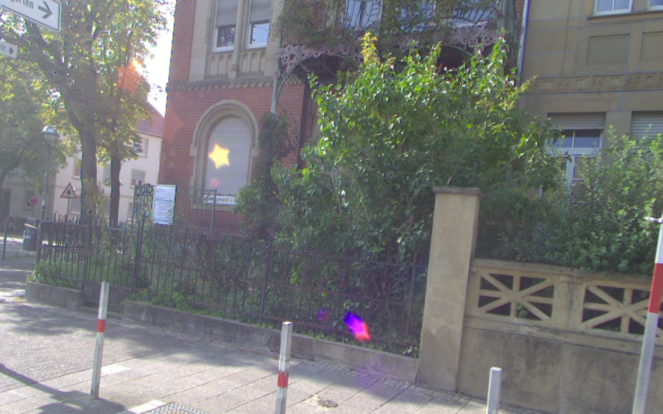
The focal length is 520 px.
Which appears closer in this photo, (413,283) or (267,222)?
(413,283)

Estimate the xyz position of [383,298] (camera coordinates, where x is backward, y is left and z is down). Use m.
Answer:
(-6.07, -0.58, 1.02)

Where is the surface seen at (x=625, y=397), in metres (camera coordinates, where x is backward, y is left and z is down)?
(-4.95, -2.62, 1.66)

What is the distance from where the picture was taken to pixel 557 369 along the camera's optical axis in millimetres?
5212

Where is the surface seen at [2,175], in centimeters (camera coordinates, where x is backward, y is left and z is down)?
(-3893, 2601, -253)

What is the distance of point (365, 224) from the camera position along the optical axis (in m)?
6.36

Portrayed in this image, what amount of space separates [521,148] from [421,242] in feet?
4.88

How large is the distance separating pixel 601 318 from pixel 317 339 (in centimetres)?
287

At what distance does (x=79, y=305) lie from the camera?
24.9ft

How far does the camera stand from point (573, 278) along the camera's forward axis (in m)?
5.26

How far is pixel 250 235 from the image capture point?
1092 cm

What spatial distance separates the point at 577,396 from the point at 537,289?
1.01 m

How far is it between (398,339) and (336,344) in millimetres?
701

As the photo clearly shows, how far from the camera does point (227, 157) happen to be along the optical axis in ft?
45.9

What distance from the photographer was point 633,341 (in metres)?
5.02

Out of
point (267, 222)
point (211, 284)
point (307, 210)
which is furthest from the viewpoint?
point (267, 222)

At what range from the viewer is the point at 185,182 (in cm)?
1412

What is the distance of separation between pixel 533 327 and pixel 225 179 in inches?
395

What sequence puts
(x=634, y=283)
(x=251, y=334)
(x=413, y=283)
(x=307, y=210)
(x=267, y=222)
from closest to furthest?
(x=634, y=283)
(x=413, y=283)
(x=251, y=334)
(x=307, y=210)
(x=267, y=222)

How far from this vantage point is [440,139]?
19.7ft

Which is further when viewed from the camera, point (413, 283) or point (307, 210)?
point (307, 210)

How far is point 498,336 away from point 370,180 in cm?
214
